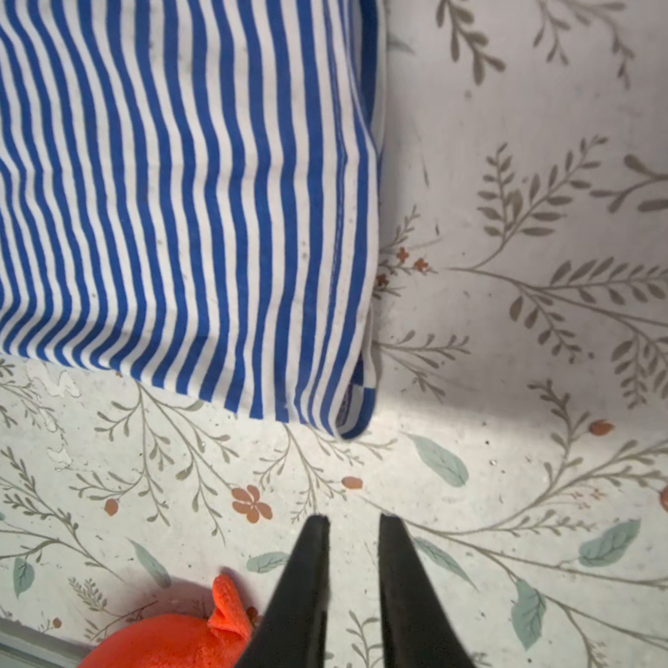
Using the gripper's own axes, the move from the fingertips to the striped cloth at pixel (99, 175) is 0.09 meters to the left, 0.07 meters up and 0.08 meters forward.
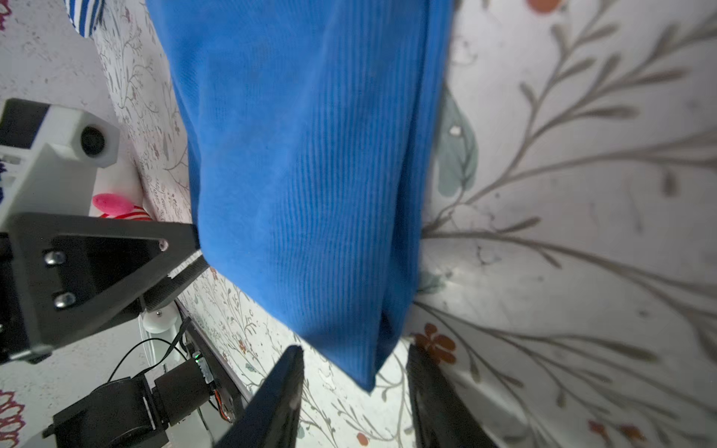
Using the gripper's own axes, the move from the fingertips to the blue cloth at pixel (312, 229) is 0.01 meters to the left, 0.05 meters up and 0.01 meters forward.
